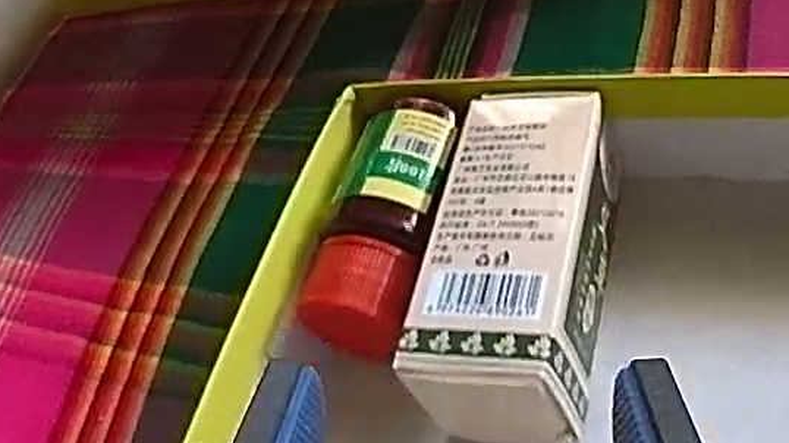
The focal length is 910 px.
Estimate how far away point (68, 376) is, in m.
0.24
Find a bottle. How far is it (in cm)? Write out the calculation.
Location: (374, 242)
Edge pixels: (338, 346), (421, 97)
Span in the image = √((421 - 338)² + (346 - 97)²) = 262 px
Physical span ≈ 6.0 cm
Depth = focal length × physical span / span in the image = 910 × 6.0 / 262 = 20.8 cm
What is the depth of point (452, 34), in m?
0.28
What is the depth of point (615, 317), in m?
0.20
